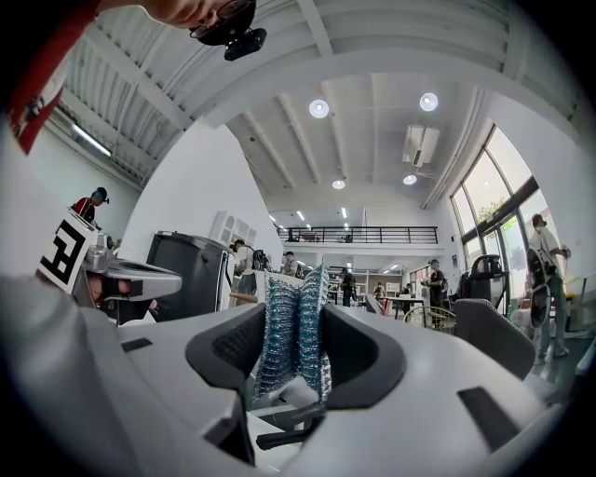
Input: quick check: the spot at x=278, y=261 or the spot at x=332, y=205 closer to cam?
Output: the spot at x=278, y=261
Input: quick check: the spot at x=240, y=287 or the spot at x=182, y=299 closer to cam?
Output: the spot at x=182, y=299
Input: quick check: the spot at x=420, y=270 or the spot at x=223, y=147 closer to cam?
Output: the spot at x=223, y=147
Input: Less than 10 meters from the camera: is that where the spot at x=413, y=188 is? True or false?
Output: true
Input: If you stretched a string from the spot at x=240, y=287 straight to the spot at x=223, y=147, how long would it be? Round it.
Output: roughly 2.7 meters
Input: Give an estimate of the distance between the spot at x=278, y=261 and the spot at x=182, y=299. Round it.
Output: roughly 3.7 meters
